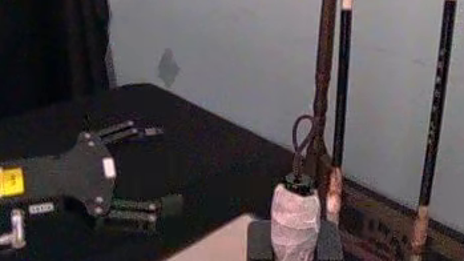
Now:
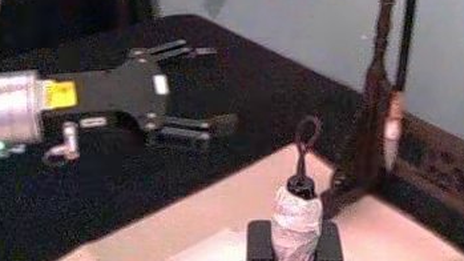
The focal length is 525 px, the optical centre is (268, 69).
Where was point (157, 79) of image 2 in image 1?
[105, 162]
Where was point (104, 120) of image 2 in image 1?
[52, 206]
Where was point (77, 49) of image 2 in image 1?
[29, 124]
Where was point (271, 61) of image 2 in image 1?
[223, 131]
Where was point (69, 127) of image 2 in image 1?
[17, 214]
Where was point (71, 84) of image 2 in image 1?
[19, 172]
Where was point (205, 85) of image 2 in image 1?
[157, 158]
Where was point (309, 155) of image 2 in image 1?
hidden
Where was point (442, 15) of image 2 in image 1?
[379, 87]
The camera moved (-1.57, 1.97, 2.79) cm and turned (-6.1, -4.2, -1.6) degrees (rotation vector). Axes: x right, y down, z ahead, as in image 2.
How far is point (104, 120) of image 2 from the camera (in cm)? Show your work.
In image 1: (52, 206)
Lens distortion: small
Corrected for the turn = (52, 206) rotated by (6.1, 4.2, 1.6) degrees = (97, 140)
Shift in y = 140 - 120 = 20 px
Pixels from centre = 140 - 69 = 71 px
Depth = (focal length * move down - pixels from centre * move ahead) / shift = (525 * 1.97 - 71 * 2.79) / 20 = (1034.25 - 198.09) / 20 = 836.16 / 20 = 41.8 cm
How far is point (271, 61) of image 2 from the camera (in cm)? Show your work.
In image 1: (223, 131)
Lens distortion: small
Corrected for the turn = (223, 131) rotated by (6.1, 4.2, 1.6) degrees = (261, 74)
Shift in y = 74 - 61 = 13 px
Pixels from centre = 74 - 69 = 5 px
Depth = (focal length * move down - pixels from centre * move ahead) / shift = (525 * 1.97 - 5 * 2.79) / 13 = (1034.25 - 13.95) / 13 = 1020.3 / 13 = 78.5 cm
